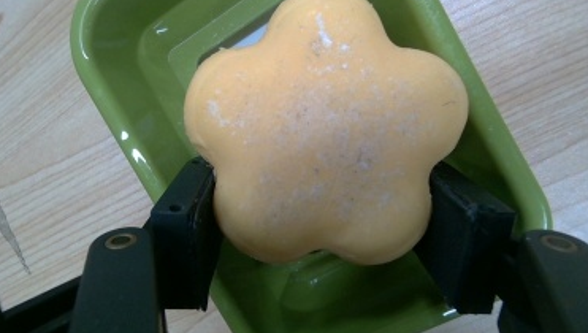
distance from point 259,100 to the green soap dish at pixel 113,70 is roughly 0.056 m
From the lens, the green soap dish at pixel 113,70 is about 0.099 m away.
Point 492,317 sits 0.129 m from the camera.
The estimated depth of point 259,100 from the camera is 0.071 m.
The nearer to the camera, of point 40,168 and point 365,42, is point 365,42.
The actual distance between point 492,317 and point 560,38 is close to 0.099 m.
The camera's distance to point 560,38 comes out to 0.112 m.
Point 30,24 lies at roughly 0.136 m from the camera.
